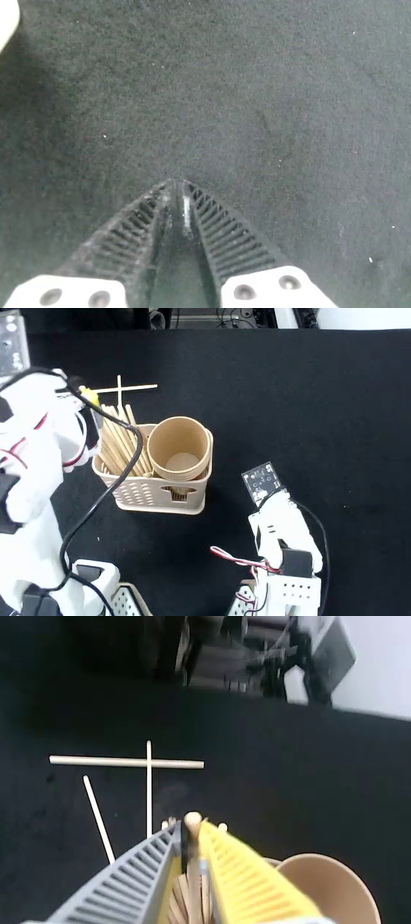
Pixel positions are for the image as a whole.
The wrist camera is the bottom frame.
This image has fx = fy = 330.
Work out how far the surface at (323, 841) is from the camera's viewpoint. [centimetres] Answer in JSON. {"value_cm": 45.1}
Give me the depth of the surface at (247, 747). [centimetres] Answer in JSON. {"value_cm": 51.0}
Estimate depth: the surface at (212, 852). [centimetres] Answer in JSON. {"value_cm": 11.5}
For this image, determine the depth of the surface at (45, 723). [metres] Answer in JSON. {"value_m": 0.457}
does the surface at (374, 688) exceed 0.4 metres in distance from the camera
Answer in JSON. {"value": true}
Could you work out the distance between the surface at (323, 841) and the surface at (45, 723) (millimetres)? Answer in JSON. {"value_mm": 409}
